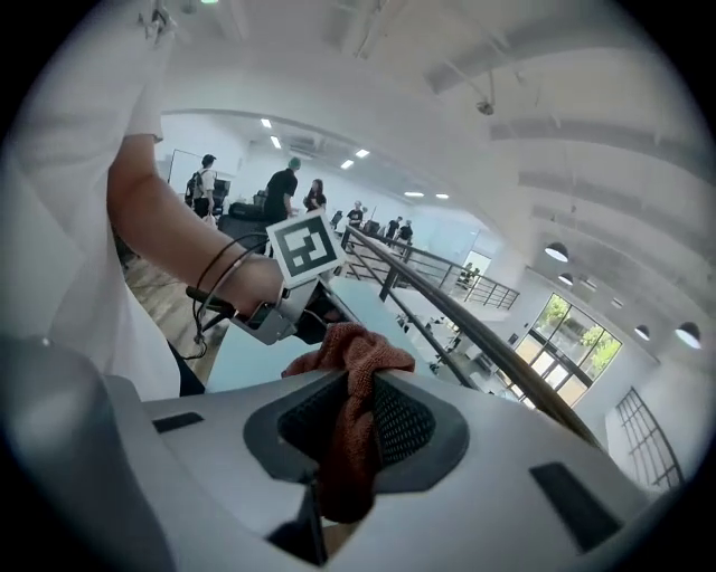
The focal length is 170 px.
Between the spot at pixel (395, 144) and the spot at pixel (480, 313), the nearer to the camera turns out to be the spot at pixel (395, 144).
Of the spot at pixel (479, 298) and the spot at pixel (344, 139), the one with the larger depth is the spot at pixel (479, 298).
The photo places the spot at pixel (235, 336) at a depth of 49 centimetres.
